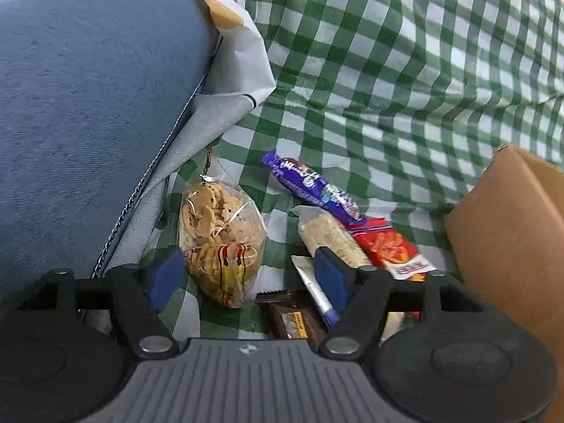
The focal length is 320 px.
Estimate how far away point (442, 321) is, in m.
0.06
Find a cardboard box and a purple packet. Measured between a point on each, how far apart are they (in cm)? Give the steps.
Cardboard box: at (501, 224), depth ≈ 23.2 cm
Purple packet: at (304, 182), depth ≈ 29.0 cm
Difference across the image ≈ 19.6 cm
Depth difference = 29.0 − 23.2 = 5.8 cm
Total distance = √(difference across the image² + depth difference²) = √(19.6² + 5.8²) = 20.4 cm
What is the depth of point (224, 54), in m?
0.36
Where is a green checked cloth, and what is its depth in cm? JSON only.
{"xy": [418, 50], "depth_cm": 41.2}
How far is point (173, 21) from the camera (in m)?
0.25
